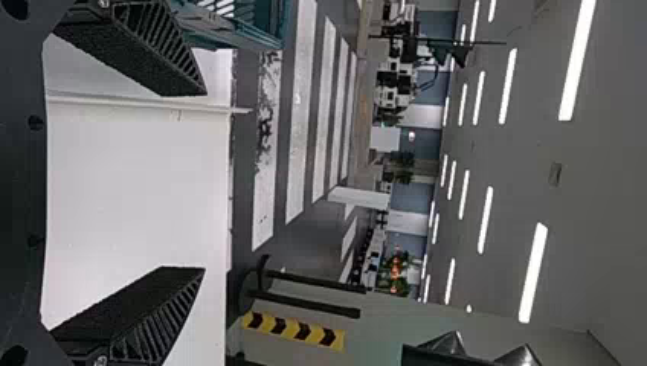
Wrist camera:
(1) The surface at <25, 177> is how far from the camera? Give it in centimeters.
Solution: 12.5 cm
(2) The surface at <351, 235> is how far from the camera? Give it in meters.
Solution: 8.487 m
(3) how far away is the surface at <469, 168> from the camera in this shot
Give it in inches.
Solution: 322.7 in
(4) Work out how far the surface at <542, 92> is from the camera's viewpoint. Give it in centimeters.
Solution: 425.3 cm
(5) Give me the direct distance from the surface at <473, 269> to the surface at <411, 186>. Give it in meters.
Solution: 7.945 m
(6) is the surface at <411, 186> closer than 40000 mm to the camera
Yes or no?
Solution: yes
